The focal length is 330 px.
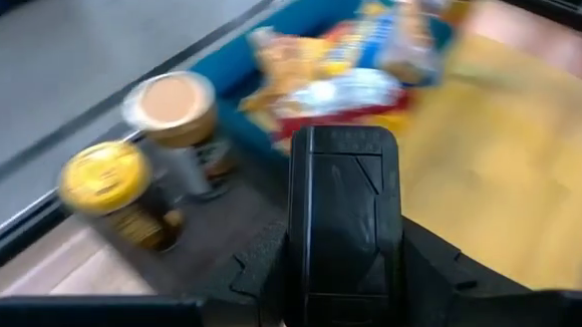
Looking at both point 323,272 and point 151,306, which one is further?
point 323,272

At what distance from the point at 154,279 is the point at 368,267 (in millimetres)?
259

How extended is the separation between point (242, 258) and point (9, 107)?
2061 millimetres

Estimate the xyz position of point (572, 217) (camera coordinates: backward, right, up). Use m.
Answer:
(-0.304, 0.277, -0.053)

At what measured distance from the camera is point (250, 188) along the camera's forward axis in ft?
1.08

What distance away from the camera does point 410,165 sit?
343 mm

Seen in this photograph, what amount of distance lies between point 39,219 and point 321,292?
0.33 metres

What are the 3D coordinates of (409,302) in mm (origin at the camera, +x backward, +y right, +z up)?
(-77, 29, -34)

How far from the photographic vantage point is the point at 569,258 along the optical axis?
28.2 centimetres

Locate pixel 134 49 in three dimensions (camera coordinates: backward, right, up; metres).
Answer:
(-1.804, -0.847, 0.620)

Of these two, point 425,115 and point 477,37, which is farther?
point 477,37

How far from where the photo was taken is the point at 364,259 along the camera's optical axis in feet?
0.27

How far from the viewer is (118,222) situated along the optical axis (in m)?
0.23

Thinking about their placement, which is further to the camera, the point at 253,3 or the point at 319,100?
the point at 253,3

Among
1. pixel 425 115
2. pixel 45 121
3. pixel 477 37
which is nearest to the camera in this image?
pixel 425 115

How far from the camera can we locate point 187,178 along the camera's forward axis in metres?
0.28

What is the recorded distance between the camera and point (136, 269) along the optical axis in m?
0.29

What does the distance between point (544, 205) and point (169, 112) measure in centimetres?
35.8

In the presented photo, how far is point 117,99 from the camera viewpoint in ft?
5.31

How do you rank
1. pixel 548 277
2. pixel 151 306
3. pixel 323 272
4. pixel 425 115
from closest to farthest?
pixel 151 306 < pixel 323 272 < pixel 548 277 < pixel 425 115

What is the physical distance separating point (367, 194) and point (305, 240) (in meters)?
0.02

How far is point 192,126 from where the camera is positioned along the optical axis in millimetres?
236

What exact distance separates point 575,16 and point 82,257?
0.69m
